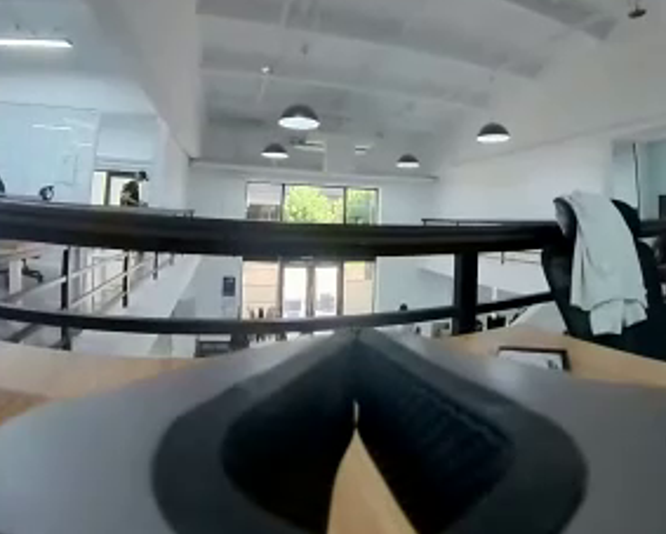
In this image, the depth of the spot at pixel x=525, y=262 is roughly 4.90 m.
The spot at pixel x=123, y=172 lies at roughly 4.75 m from the camera.
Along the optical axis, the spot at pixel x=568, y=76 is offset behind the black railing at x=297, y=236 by 3.41 m.
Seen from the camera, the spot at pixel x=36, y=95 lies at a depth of 3.95 m.
